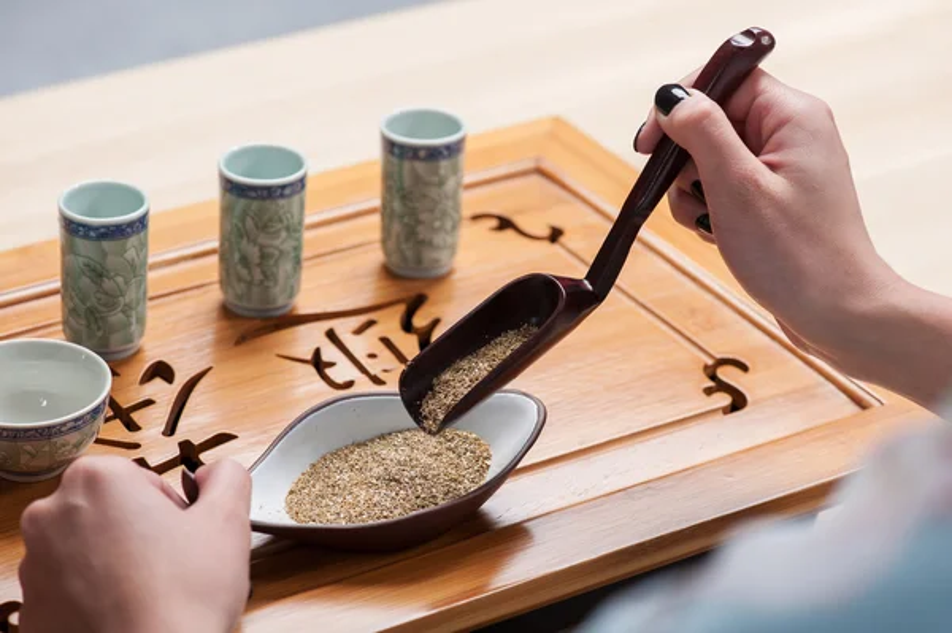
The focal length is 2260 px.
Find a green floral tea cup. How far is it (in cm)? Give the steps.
Pixel: (105, 267)
Edge pixels: (102, 181), (107, 359)
Size in the image = √((107 - 102)² + (359 - 181)²) = 178 px
Actual size ≈ 6.1 cm
Distance from the camera = focal length · actual size / size in the image = 2260 · 6.1 / 178 = 77.4 cm
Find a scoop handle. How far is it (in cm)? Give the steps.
Pixel: (675, 154)
Edge pixels: (589, 284), (757, 27)
Size in the image = √((757 - 589)² + (284 - 27)²) = 307 px
Actual size ≈ 9.9 cm
Distance from the camera = focal length · actual size / size in the image = 2260 · 9.9 / 307 = 72.9 cm
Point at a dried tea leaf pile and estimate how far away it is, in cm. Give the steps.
Pixel: (389, 478)
Edge pixels: (284, 503), (491, 454)
Size in the image = √((491 - 284)² + (503 - 454)²) = 213 px
Actual size ≈ 6.7 cm
Distance from the camera = focal length · actual size / size in the image = 2260 · 6.7 / 213 = 71.1 cm
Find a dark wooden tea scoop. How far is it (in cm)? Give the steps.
Pixel: (568, 292)
Edge pixels: (419, 425), (771, 35)
Size in the image = √((771 - 419)² + (425 - 35)²) = 525 px
Actual size ≈ 17.0 cm
Distance from the camera = focal length · actual size / size in the image = 2260 · 17.0 / 525 = 73.2 cm
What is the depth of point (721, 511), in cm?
71.7
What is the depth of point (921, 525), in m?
0.441
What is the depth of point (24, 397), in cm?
74.4
